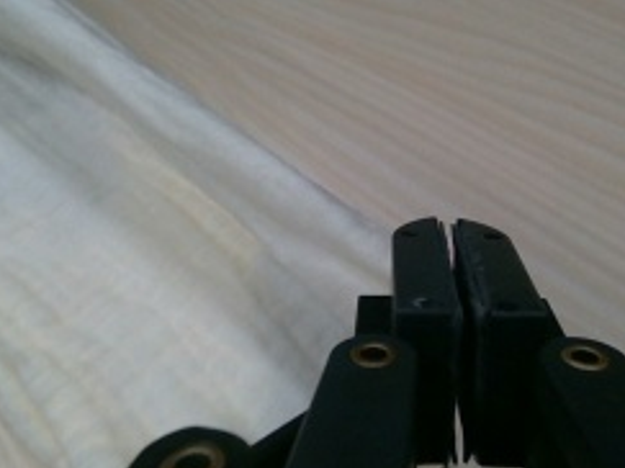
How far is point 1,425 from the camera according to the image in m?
0.162

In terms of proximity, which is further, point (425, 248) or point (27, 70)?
point (27, 70)

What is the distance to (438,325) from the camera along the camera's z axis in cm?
7.4

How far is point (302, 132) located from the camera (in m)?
0.211

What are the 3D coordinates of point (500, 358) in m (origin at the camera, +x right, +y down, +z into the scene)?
(0.025, 0.017, 0.072)

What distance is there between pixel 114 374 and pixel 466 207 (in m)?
0.115

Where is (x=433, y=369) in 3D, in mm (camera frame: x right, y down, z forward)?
(17, 18, 75)

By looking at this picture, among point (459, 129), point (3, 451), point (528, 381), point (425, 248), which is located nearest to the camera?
point (528, 381)

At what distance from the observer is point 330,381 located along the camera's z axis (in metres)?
0.065

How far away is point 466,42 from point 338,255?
120mm

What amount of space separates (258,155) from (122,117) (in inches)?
2.31

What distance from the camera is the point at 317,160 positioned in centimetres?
20.1

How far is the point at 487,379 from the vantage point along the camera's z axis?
0.237 ft

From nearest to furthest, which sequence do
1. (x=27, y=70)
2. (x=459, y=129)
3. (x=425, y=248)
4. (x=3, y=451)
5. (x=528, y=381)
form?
(x=528, y=381), (x=425, y=248), (x=3, y=451), (x=459, y=129), (x=27, y=70)

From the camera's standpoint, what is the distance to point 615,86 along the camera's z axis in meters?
0.202

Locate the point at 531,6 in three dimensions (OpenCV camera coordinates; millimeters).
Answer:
(98, -103, 238)

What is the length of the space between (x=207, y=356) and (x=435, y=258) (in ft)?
0.289

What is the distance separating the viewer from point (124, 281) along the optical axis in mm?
181

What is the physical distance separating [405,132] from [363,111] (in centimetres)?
1.9

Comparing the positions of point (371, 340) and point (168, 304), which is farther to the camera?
point (168, 304)

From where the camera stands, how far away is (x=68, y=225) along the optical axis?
0.198 meters

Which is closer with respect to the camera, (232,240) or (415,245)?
(415,245)

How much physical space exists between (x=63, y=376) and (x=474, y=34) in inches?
7.77
